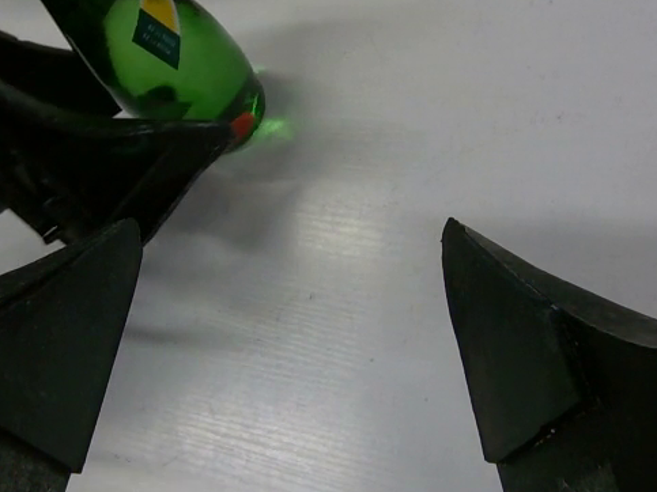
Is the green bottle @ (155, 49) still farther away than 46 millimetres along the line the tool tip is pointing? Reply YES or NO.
YES
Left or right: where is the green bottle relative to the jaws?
left
